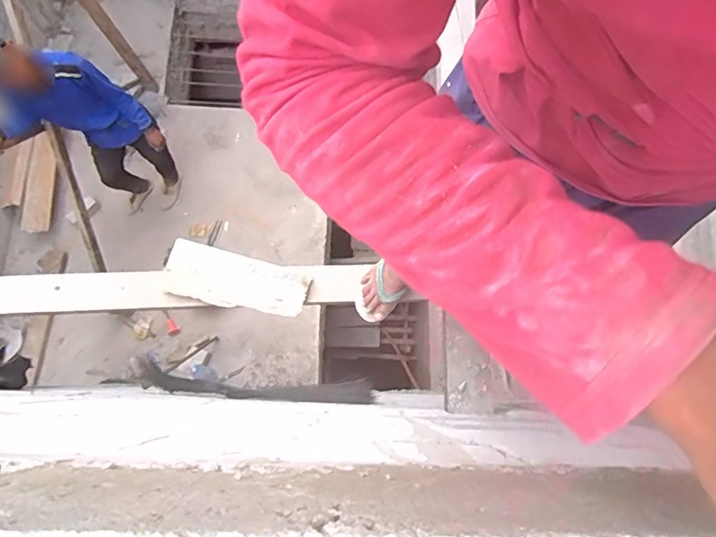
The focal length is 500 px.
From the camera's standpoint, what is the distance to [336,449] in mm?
1333

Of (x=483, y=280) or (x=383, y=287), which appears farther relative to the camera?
(x=383, y=287)

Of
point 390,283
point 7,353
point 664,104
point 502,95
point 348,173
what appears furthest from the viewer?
point 7,353

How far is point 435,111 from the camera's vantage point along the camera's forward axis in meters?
0.228

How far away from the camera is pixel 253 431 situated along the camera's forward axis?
140.9cm

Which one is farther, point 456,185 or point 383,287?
point 383,287

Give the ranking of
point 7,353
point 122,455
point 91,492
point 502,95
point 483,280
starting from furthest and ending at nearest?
point 7,353, point 122,455, point 502,95, point 91,492, point 483,280

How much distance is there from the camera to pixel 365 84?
8.94 inches

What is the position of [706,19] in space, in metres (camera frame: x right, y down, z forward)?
(0.158, -0.113, 0.218)

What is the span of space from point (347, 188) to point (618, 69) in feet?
0.702

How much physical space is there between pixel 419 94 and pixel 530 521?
8.04 inches

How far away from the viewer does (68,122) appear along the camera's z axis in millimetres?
2499

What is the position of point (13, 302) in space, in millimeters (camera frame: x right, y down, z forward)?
(-813, 80, 1205)

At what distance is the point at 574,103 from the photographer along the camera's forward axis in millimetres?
359

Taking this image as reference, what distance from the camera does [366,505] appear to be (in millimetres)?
249

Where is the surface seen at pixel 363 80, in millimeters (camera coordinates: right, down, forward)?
(3, -86, 227)

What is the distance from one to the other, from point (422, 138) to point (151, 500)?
0.224 metres

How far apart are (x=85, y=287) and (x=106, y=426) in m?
0.415

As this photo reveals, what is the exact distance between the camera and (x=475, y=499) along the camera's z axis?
26.1 cm

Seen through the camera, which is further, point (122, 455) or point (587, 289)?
point (122, 455)

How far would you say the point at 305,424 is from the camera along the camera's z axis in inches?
55.01

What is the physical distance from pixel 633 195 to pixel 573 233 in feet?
1.040

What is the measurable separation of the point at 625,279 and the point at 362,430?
4.142 feet
